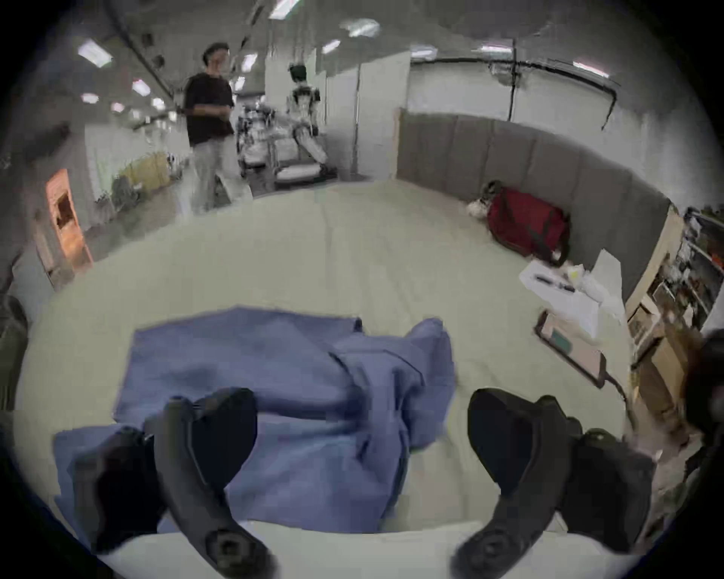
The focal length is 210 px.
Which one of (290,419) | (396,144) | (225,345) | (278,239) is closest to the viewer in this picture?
(290,419)

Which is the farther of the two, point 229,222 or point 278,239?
point 229,222

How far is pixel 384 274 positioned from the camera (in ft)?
1.127

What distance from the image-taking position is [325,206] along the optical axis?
0.604 meters

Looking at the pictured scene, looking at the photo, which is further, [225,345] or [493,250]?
[493,250]

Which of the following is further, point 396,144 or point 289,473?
point 396,144

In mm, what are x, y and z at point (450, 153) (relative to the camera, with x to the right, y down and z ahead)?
(343, -530, 678)

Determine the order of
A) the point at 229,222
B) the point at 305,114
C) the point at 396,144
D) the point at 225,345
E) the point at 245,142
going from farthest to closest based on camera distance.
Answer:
the point at 245,142, the point at 305,114, the point at 396,144, the point at 229,222, the point at 225,345

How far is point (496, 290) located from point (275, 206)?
0.646m

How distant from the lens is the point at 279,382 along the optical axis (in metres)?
0.175

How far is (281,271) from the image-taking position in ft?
1.129

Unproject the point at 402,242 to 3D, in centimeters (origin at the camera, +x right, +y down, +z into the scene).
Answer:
(8.5, -10.1, 43.5)

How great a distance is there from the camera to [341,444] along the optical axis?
14.4 cm

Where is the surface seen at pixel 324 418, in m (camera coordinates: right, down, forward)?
(-0.032, 0.109, 0.159)

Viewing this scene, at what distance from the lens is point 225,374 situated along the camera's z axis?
0.181 metres

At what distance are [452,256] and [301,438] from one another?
1.288ft

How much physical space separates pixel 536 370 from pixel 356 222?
0.474 metres

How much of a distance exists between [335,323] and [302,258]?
176mm

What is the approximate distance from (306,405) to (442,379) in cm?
13.0

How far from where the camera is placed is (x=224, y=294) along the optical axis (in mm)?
295

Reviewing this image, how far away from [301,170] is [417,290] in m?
2.201

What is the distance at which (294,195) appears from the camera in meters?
0.719

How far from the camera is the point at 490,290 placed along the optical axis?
324 mm
